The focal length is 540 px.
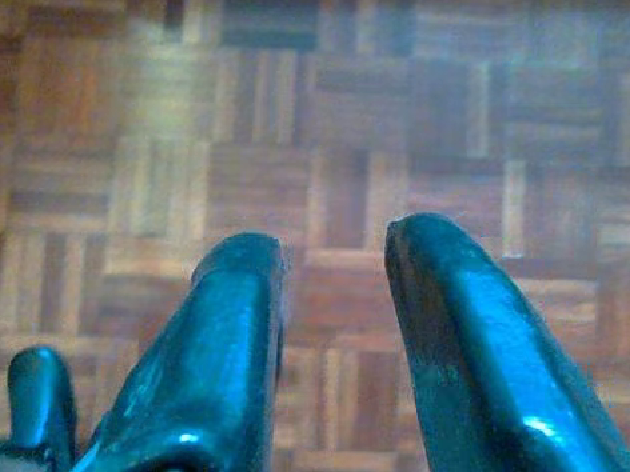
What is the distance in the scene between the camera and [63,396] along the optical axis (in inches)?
26.02

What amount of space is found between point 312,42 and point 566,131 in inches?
13.64

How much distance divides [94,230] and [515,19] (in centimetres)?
60.4

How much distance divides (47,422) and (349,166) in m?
0.464

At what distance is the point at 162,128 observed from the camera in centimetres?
68.2

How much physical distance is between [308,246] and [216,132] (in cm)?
18.5

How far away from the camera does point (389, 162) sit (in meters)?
0.681

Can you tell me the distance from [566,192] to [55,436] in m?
0.684

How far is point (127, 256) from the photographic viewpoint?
2.247ft

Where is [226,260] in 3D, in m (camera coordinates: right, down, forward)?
(-0.013, 0.004, 0.077)

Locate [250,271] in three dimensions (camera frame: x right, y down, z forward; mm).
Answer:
(-9, 5, 73)

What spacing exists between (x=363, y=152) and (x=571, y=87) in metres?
0.285

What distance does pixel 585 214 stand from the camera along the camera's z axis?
0.681 meters

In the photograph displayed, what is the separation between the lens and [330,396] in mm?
684

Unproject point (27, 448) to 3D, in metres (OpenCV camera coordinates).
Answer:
(-0.303, 0.224, 0.586)

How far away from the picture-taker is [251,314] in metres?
0.066

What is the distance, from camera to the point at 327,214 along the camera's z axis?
68.3 cm

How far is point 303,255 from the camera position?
683 millimetres
